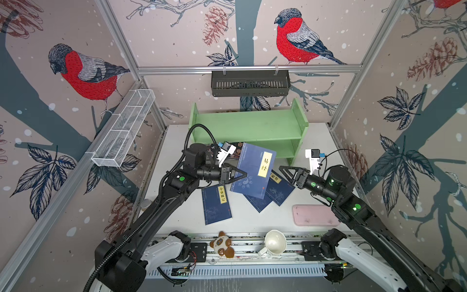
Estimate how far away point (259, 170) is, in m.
0.656
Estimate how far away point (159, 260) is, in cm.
53.0
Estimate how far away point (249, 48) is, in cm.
89.4
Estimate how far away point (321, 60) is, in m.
0.933
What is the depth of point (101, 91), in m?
0.738
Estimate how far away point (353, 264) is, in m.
0.584
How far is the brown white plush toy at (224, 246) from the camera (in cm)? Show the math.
Edge pixels: (217, 253), (230, 240)
True span ≈ 7.1 cm
Span in pixels = √((230 − 217)² + (253 − 240)²) = 18 px
Focal length ≈ 180 px
Depth = focal length × true span / span in pixels = 180 × 7.1 / 18 = 71.0 cm
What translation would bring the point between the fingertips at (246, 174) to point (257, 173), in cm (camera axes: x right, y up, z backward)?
4.1, 0.7, 0.2
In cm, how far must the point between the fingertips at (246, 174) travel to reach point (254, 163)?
5.5
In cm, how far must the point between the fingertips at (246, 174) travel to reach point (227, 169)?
9.1
